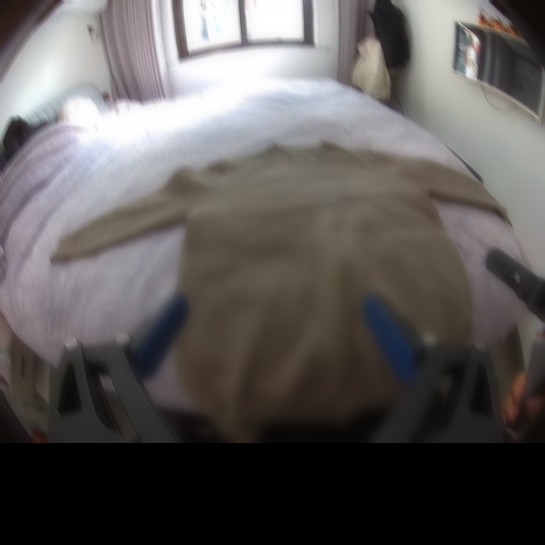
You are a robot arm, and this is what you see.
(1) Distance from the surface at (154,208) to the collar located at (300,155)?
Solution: 33.1 centimetres
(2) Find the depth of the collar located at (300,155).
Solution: 44.3 centimetres
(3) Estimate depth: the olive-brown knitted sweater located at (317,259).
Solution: 25.0 centimetres
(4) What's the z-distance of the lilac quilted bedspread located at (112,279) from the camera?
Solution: 25.3 centimetres
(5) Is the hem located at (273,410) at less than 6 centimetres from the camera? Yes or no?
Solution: no
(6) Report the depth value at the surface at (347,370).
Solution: 16.6 centimetres
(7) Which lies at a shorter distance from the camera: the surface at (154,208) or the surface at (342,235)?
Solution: the surface at (342,235)
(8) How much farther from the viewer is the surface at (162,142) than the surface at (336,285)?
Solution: 40.0 centimetres
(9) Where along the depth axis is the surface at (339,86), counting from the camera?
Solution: 100.1 centimetres
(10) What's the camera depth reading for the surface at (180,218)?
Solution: 33.1 centimetres
